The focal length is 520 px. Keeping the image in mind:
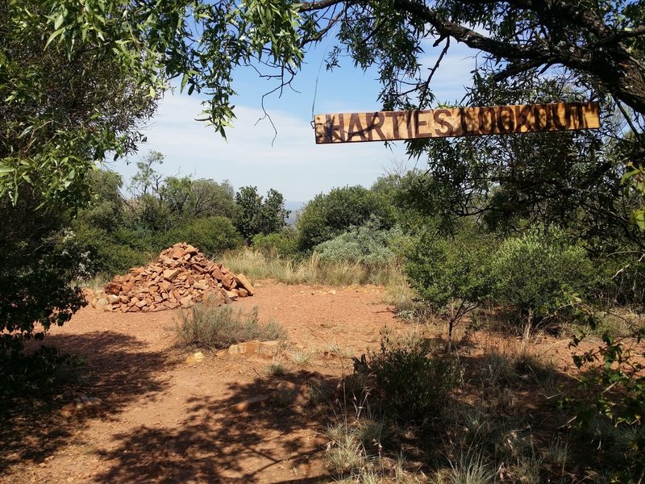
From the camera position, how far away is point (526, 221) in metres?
5.02

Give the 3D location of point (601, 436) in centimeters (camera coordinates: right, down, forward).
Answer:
(216, 150, 404)

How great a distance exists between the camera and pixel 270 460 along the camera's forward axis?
4.30 meters

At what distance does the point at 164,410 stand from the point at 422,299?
4.52 meters

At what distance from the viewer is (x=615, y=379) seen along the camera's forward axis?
7.40 feet

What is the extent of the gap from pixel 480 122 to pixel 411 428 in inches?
118

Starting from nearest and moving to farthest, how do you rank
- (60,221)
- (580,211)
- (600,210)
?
1. (600,210)
2. (580,211)
3. (60,221)

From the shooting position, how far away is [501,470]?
3.73 m

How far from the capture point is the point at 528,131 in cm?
262

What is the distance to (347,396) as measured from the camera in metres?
5.31

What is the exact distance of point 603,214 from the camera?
3709 mm

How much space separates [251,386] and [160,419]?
1.12m

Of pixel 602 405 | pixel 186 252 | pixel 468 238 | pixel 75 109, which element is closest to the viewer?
pixel 602 405

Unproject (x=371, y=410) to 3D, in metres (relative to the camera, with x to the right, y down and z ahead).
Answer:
(0.46, 1.60, 4.98)

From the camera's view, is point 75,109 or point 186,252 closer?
point 75,109

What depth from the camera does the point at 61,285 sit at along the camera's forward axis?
5297 mm

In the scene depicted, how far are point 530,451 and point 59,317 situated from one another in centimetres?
437

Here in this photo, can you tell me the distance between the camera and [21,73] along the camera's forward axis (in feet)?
11.8

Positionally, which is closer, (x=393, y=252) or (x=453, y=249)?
(x=453, y=249)

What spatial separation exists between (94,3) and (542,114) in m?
2.12

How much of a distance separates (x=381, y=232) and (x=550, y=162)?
11303mm

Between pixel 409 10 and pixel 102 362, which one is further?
pixel 102 362

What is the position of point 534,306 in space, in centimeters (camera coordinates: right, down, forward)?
(328, 99, 810)
